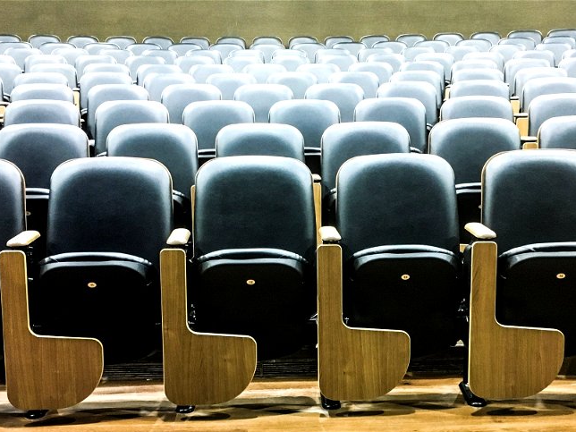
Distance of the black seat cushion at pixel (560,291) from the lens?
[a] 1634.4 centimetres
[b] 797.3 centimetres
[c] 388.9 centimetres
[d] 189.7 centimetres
c
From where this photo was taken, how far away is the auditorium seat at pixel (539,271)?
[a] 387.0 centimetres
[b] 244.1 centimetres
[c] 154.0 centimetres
a
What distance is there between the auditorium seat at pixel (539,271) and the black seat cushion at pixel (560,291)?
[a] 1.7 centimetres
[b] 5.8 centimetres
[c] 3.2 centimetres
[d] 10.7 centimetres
d
